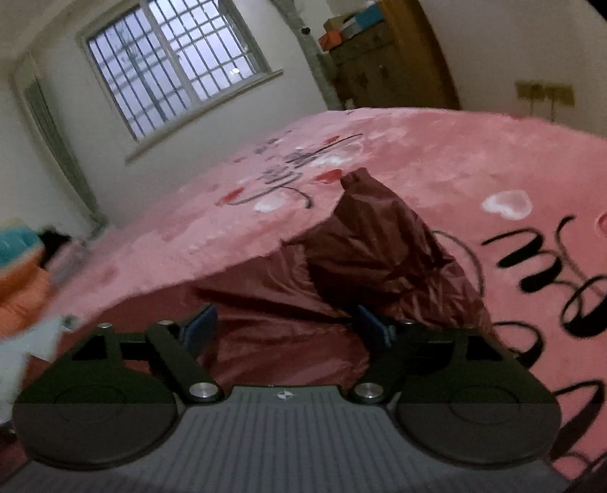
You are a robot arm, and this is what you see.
Give me the range from the camera to point column 121, row 182. Round it.
Approximately 6 feet.
I'd like the distance from the camera to point column 406, row 34. Round it.
Approximately 3 feet.
i need the depth for point column 460, row 105
Round it.
Approximately 4 feet.
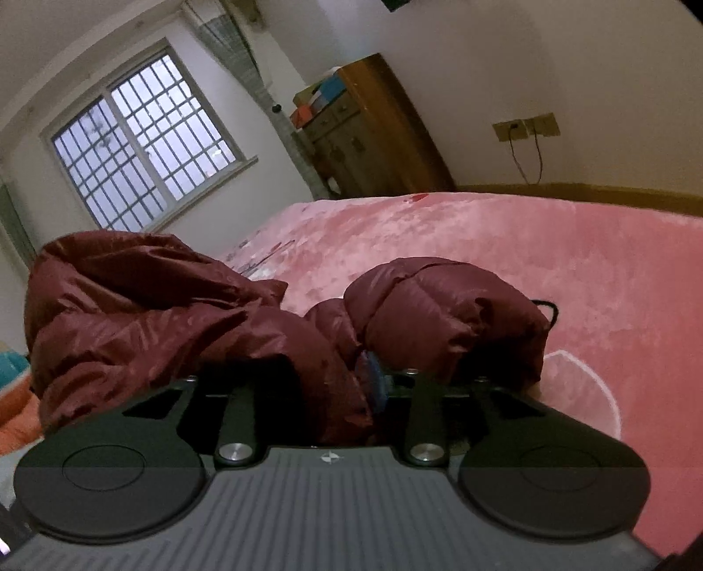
Give me the range from the camera to point column 500, row 47. Round it.
Approximately 3 feet.
I'd like the distance from the camera to point column 137, row 115. Round it.
Approximately 6 feet.
i need the depth for point column 285, row 81
Round it.
Approximately 7 feet.
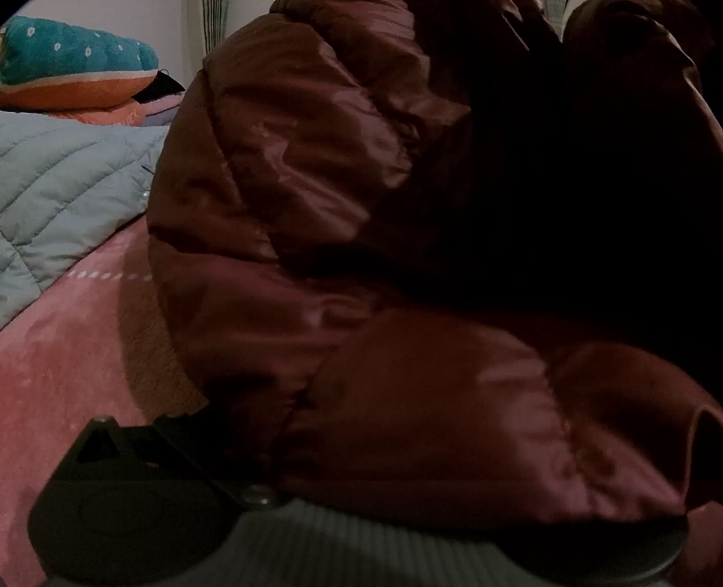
Give me the range from the camera to point column 121, row 109. Round it.
Approximately 2 feet.
I'd like the distance from the camera to point column 162, row 109. Round it.
Approximately 3 feet.
i need the depth for point column 132, row 218
Round it.
Approximately 1 foot.
